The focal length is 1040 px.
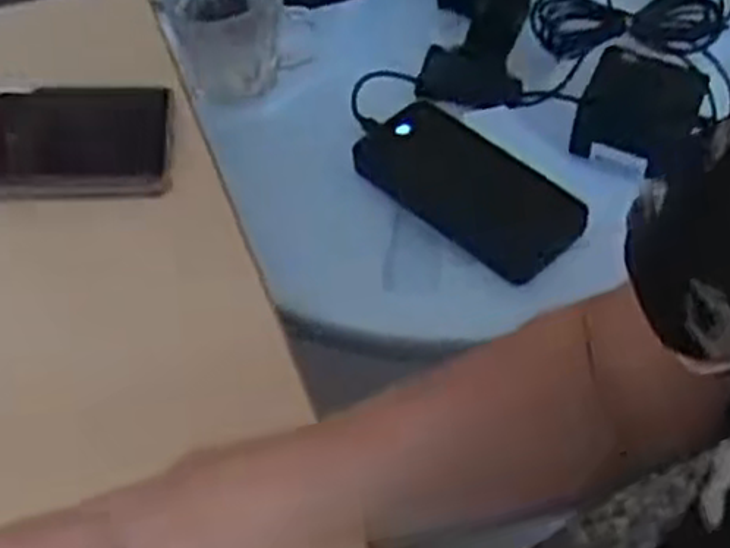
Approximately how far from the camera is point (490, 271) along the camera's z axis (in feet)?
2.199

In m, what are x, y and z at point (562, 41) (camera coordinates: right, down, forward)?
(0.156, -0.184, 0.821)

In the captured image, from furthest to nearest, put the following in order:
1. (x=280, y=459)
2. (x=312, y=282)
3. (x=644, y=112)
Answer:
(x=644, y=112), (x=312, y=282), (x=280, y=459)

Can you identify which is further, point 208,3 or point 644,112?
point 208,3

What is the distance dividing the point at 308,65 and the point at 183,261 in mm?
235

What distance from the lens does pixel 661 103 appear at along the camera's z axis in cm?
72.0

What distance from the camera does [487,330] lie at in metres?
0.652

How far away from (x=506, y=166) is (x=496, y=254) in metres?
0.062

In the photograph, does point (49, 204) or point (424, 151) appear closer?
point (49, 204)

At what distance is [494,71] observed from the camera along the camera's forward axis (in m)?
0.786

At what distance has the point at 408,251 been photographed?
689 mm

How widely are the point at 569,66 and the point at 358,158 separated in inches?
8.55

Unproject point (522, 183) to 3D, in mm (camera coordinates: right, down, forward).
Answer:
(108, -62, 710)

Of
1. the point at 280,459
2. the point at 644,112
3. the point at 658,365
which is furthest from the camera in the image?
the point at 644,112

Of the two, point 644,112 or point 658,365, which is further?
point 644,112

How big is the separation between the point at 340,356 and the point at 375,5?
33.3 cm

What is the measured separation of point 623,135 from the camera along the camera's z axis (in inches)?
28.50

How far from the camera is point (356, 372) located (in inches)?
26.05

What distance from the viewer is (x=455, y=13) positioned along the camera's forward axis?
855mm

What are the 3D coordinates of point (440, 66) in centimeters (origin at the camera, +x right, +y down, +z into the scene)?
(5.8, -15.7, 79.2)

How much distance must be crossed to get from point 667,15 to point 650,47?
36 mm

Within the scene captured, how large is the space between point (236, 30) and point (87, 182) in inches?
8.42

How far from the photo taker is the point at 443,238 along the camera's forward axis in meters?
0.700
